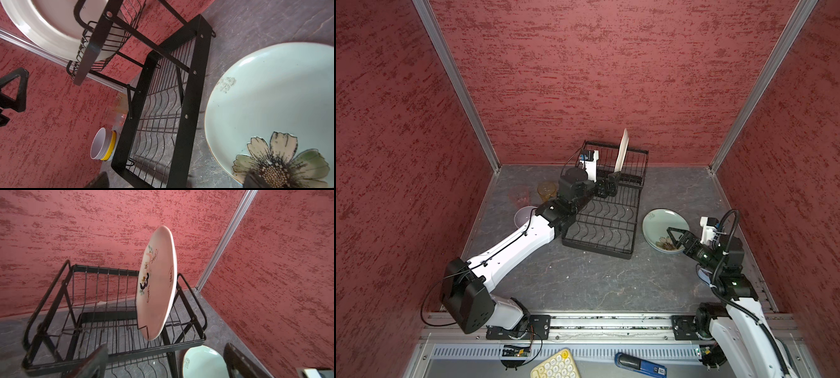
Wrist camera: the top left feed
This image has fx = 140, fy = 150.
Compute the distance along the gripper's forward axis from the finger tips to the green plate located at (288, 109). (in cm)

I'd say 10.2 centimetres.

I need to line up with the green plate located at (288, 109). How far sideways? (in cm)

I'd say 16.0 centimetres right.

